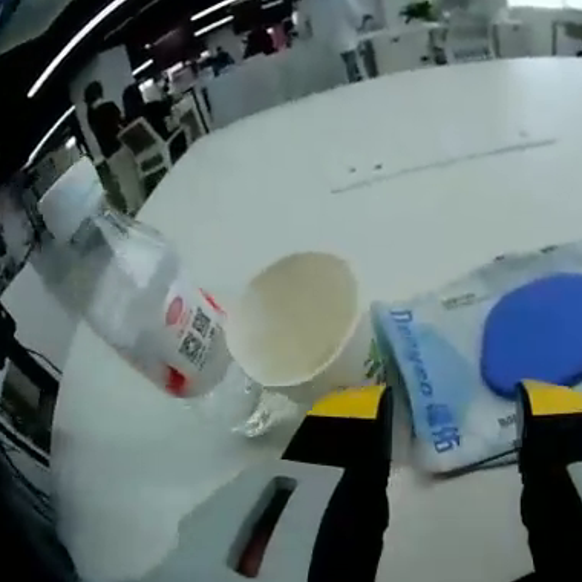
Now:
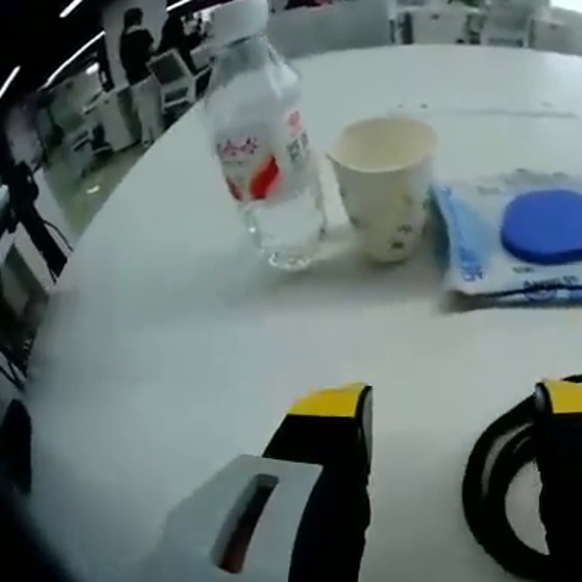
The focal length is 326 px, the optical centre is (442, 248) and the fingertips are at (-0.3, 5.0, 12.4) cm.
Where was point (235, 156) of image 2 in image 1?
[134, 365]
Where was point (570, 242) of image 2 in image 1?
[571, 357]
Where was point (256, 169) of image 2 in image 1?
[161, 374]
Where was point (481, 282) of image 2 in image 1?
[460, 450]
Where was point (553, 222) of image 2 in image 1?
[547, 330]
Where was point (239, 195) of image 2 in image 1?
[162, 389]
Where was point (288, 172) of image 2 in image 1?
[195, 372]
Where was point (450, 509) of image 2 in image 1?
out of view
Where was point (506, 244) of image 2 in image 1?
[488, 381]
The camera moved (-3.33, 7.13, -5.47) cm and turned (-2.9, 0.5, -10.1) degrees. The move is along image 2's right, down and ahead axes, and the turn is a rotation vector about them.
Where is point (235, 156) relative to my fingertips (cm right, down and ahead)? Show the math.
In image 1: (134, 365)
Lens distortion: too large to triangulate
Depth by eye ≈ 14.5 cm
Right of the camera ≈ -11.2 cm
Down from the camera ≈ -5.0 cm
From the fingertips = (right, down, depth) − fingertips = (-11.2, -5.0, 14.5) − (-0.3, 5.0, 12.4) = (-10.9, -10.0, 2.1) cm
Would the fingertips close on that exact spot? no
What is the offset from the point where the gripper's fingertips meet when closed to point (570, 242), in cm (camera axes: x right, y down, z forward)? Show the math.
In image 1: (571, 357)
Lens distortion: too large to triangulate
Depth by eye ≈ 22.4 cm
Right of the camera ≈ 9.3 cm
Down from the camera ≈ -0.4 cm
From the fingertips = (right, down, depth) − fingertips = (9.3, -0.4, 22.4) − (-0.3, 5.0, 12.4) = (9.6, -5.4, 10.0) cm
Would the fingertips close on that exact spot? no
